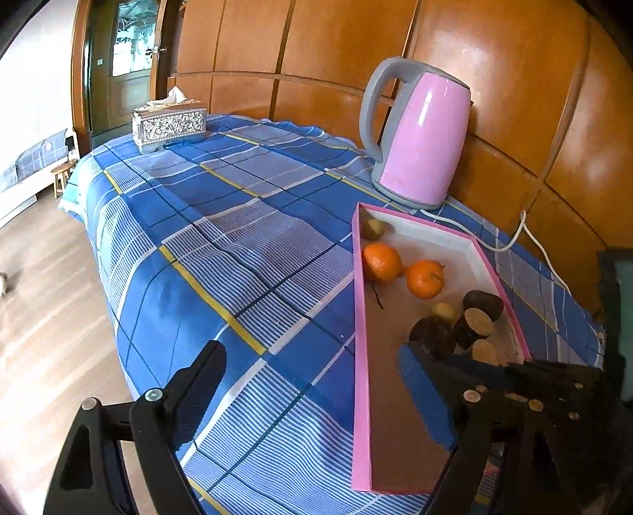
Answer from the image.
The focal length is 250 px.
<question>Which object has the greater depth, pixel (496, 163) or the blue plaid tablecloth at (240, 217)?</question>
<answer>pixel (496, 163)</answer>
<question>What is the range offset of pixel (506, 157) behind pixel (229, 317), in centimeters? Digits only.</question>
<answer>20.9</answer>
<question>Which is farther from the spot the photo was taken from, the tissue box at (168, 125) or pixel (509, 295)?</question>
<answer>tissue box at (168, 125)</answer>
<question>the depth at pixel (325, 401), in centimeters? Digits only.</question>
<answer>14.8</answer>
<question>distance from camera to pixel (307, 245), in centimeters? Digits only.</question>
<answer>27.1</answer>
